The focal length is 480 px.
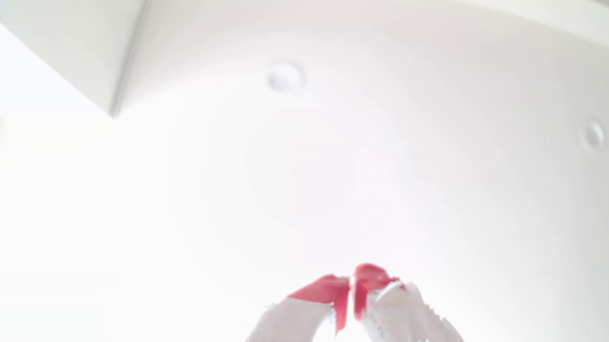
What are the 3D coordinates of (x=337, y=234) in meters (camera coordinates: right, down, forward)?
(0.031, 0.059, 0.442)

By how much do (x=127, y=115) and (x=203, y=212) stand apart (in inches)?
5.14

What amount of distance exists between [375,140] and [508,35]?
0.20 meters

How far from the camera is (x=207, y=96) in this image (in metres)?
0.46

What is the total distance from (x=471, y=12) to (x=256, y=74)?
247mm

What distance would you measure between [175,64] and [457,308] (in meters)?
0.37

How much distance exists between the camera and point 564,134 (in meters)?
0.46

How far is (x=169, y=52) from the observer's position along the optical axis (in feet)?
1.54

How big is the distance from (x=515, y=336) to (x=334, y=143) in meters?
0.28

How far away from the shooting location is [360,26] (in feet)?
1.55

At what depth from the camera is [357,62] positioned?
18.37 inches

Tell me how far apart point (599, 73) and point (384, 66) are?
282 millimetres

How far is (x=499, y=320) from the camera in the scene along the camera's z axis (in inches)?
16.91

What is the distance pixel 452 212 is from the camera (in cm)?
44.5

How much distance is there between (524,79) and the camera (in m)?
0.47

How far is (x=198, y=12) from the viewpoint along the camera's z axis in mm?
475

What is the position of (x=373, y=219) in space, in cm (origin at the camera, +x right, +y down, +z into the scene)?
(6.4, 4.6, 44.4)

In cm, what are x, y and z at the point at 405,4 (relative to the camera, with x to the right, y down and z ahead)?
(10.8, -18.1, 47.9)
